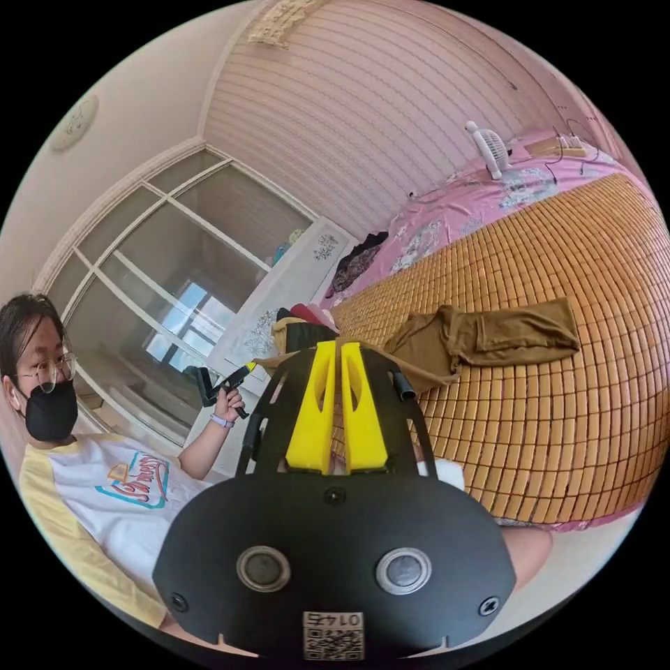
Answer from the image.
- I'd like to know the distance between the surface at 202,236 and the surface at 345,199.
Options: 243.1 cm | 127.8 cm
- 127.8 cm
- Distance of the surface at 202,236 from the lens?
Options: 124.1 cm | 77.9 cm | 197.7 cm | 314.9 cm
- 124.1 cm
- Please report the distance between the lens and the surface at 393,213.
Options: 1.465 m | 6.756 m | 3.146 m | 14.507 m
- 1.465 m
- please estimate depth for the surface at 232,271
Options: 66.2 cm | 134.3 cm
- 134.3 cm
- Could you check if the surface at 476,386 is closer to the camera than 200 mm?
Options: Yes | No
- No
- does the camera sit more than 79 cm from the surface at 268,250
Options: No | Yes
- Yes
